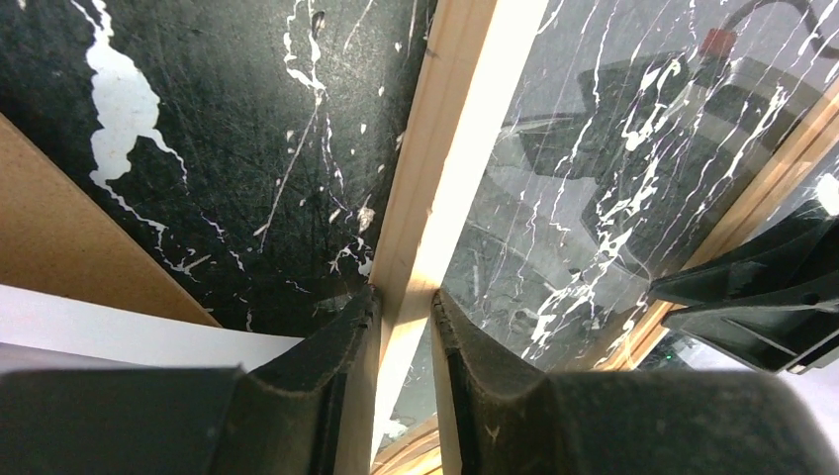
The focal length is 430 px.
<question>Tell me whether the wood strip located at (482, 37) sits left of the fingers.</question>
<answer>No.</answer>
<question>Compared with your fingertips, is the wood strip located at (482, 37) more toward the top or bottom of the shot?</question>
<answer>The wood strip located at (482, 37) is nearer the top of the shot than the fingertips.</answer>
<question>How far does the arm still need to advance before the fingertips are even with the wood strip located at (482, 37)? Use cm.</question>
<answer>The approach depth from the fingertips to the wood strip located at (482, 37) is about 1.6 centimeters.</answer>
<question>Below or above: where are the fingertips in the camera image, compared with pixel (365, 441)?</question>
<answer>The fingertips appear above pixel (365, 441) in the camera image.</answer>
